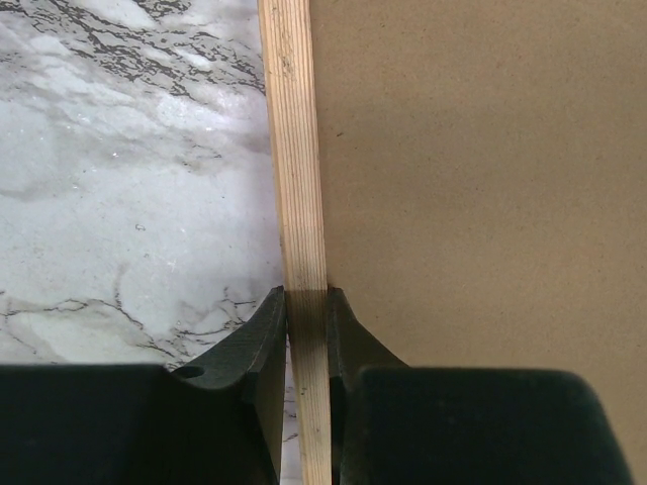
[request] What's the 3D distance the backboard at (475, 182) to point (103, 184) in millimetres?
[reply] 141 millimetres.
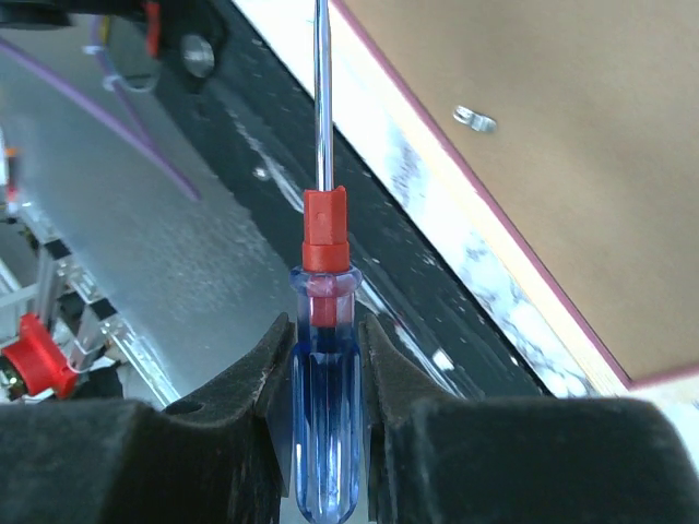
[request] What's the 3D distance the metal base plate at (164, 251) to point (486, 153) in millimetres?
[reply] 391 millimetres.
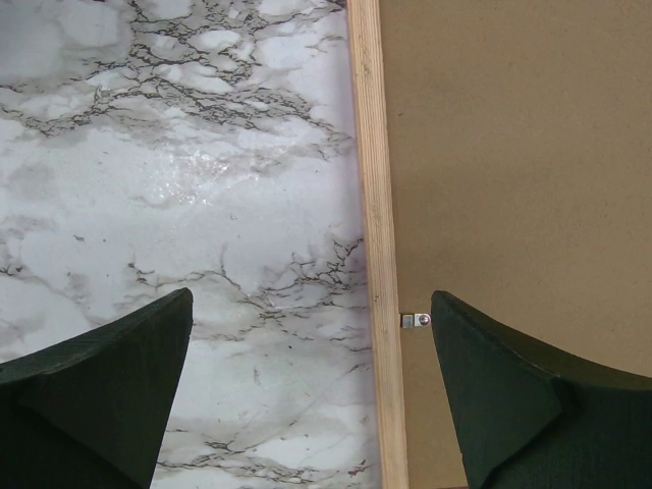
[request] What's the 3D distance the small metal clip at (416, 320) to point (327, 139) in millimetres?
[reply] 111 millimetres.
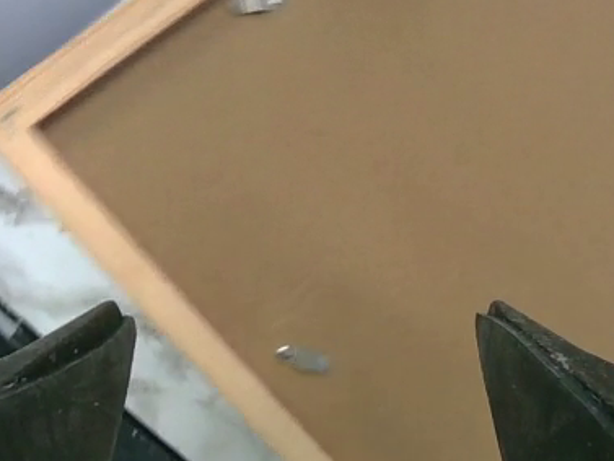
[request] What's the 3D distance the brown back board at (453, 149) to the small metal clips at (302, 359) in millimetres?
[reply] 116 millimetres.
